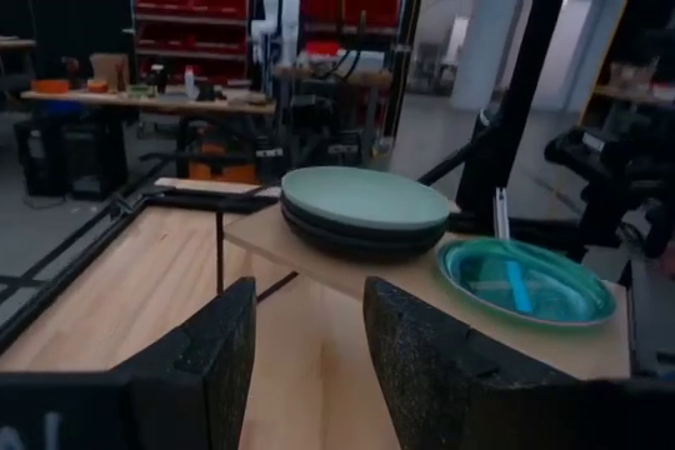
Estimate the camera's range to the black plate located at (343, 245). Roughly 42.2 cm.
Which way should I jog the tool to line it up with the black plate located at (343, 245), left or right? Right.
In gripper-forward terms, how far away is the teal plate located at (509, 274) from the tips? Roughly 29.0 cm.
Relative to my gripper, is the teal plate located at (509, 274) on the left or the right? Right.
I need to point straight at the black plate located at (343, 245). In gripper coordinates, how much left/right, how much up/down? Right by 5.4 cm / down by 10.5 cm.
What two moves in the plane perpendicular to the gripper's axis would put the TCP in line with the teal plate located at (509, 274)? Right by 23.2 cm / down by 13.6 cm.
